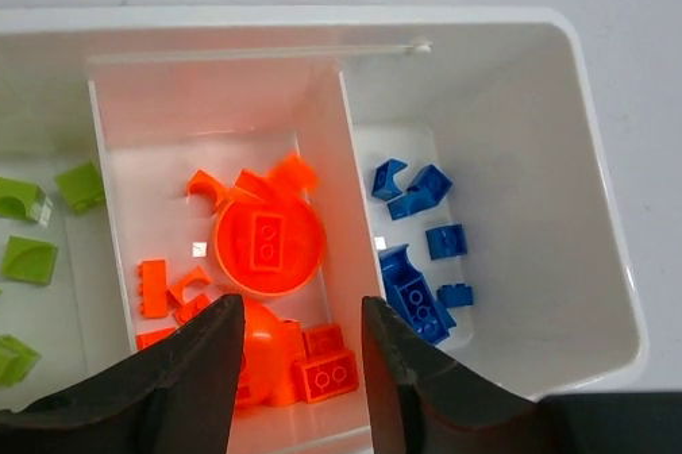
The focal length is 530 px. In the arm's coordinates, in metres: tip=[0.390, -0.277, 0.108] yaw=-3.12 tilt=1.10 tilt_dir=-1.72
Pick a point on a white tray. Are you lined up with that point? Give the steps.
White tray: pixel (530, 120)
Spot straight below the gripper: (261, 319)
Error right in the image: about 0.104 m
Error up in the image: about 0.081 m
Image right, in the arm's axes = (cos(yaw), sin(yaw)) = (cos(-3.12), sin(-3.12)) = (-1.000, -0.022)
Image up, in the arm's axes = (-sin(yaw), cos(yaw)) = (0.022, -1.000)
Move = error right * image right + error up * image up = 0.104 * (-1.000, -0.022) + 0.081 * (0.022, -1.000) = (-0.102, -0.083) m
Goal = tip + move = (0.390, -0.277) + (-0.102, -0.083) = (0.288, -0.360) m
Distance to move = sqrt((-0.102)^2 + (-0.083)^2) = 0.132 m
Lined up (within 0.02 m)? 0.132 >= 0.02, so no
